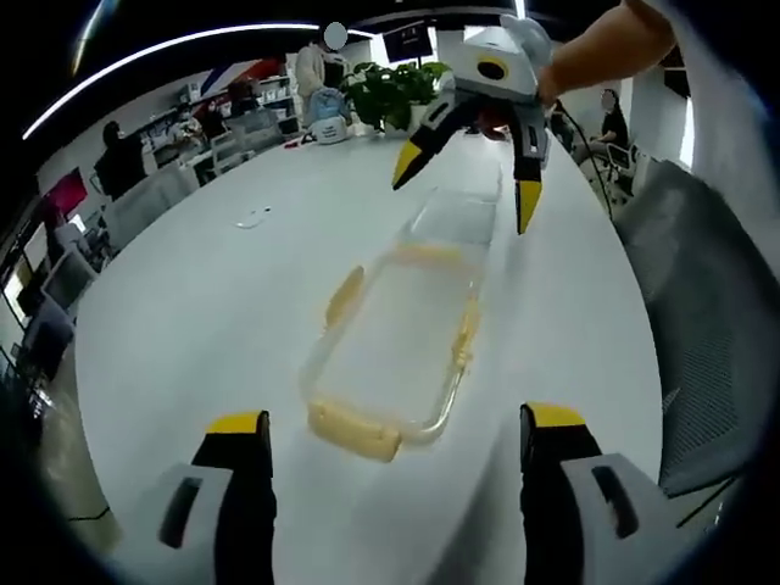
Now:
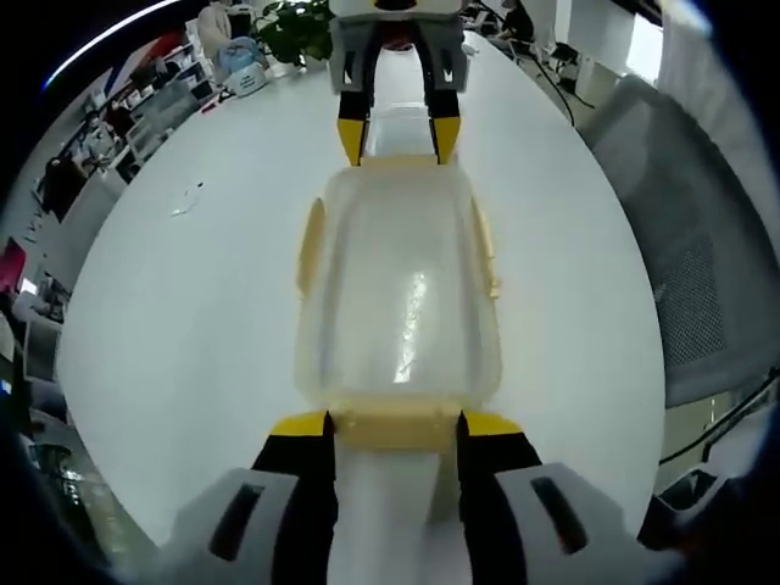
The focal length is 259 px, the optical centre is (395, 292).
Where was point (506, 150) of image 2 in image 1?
[539, 241]
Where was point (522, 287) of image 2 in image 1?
[520, 364]
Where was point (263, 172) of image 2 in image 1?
[324, 218]
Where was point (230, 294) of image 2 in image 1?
[264, 306]
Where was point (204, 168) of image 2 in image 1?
[274, 197]
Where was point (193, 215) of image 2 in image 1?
[253, 233]
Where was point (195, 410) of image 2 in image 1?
[195, 383]
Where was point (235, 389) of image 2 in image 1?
[237, 380]
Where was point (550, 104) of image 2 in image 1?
[595, 201]
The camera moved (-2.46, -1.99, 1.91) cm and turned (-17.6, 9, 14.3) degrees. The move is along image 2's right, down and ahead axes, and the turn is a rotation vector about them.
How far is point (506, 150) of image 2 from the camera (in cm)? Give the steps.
Match in image 1: (539, 241)
Lens distortion: too large to triangulate
Estimated depth ~ 25.5 cm
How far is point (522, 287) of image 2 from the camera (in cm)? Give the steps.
Match in image 1: (520, 364)
Lens distortion: too large to triangulate
Estimated depth ~ 17.9 cm
